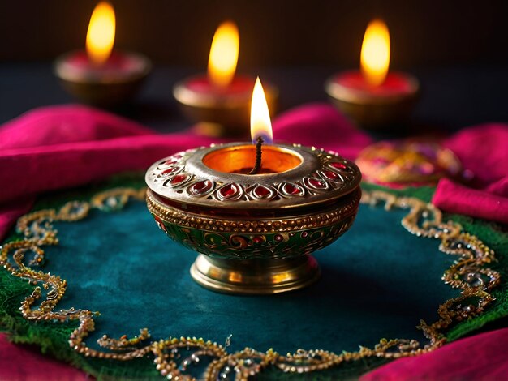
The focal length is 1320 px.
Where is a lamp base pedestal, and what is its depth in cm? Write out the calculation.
Position in the image: (254, 274)
Endpoints: (191, 274), (319, 274)
Span in pixels = 319 − 191 = 128 px
Real span ≈ 5.8 cm
Depth = focal length × real span / span in pixels = 1320 × 5.8 / 128 = 59.8 cm
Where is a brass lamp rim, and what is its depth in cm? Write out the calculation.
Position in the image: (275, 186)
Endpoints: (145, 180), (359, 180)
Span in pixels = 359 − 145 = 214 px
Real span ≈ 9.4 cm
Depth = focal length × real span / span in pixels = 1320 × 9.4 / 214 = 58.0 cm
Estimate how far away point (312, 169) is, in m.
0.587
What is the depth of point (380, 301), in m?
0.585
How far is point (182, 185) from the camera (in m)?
0.577
